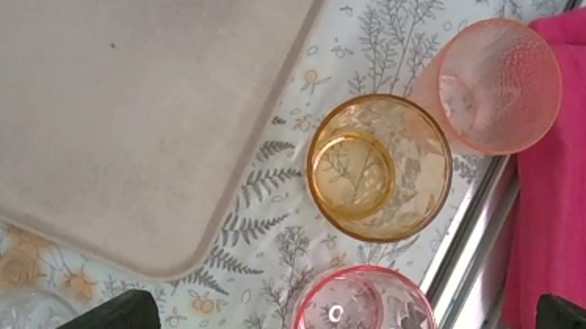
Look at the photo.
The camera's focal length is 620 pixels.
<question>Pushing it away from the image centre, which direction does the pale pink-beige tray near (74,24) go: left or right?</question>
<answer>Left</answer>
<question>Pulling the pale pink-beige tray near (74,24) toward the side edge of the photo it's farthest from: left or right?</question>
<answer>Right</answer>
